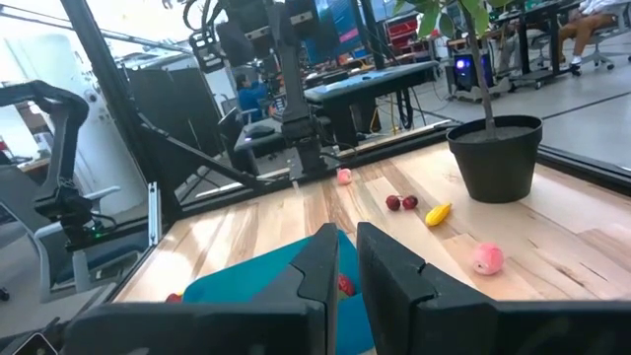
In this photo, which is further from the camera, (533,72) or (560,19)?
(533,72)

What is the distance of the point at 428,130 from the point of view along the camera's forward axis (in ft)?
2.679

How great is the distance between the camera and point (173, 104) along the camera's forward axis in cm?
367.4

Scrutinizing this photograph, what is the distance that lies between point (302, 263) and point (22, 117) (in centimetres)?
454.6

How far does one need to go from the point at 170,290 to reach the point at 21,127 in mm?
4125

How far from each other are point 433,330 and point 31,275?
381.8cm

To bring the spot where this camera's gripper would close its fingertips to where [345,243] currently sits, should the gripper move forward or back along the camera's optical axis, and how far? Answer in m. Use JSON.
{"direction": "forward", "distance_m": 0.252}

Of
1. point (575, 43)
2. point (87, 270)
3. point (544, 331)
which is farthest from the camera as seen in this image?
point (575, 43)

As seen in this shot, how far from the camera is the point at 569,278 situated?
298mm

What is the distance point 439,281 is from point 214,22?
1.566 feet

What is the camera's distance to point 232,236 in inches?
23.68

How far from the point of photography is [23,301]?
7.752ft

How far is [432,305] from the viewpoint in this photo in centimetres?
5.6

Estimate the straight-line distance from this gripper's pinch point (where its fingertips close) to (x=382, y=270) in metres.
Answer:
0.031

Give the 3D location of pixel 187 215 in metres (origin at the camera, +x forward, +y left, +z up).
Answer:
(0.769, 0.310, -0.089)

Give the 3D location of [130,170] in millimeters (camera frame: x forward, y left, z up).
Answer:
(3753, 2196, 102)

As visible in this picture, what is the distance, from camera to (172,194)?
747 millimetres

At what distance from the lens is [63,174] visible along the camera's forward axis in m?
0.733

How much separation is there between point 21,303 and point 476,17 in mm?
3260

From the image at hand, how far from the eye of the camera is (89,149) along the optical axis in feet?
11.391

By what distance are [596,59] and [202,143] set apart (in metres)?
4.900

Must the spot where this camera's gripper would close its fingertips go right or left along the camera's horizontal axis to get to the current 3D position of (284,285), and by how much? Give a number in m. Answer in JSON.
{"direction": "left", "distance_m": 0.017}

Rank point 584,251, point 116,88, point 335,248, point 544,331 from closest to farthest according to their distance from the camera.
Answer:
point 544,331
point 335,248
point 584,251
point 116,88

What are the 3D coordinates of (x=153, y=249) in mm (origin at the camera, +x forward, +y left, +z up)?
(647, 332, -145)

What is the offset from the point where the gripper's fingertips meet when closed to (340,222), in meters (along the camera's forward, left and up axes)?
(0.421, -0.029, -0.054)

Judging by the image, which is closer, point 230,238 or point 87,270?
point 230,238

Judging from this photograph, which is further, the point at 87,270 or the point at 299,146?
the point at 87,270
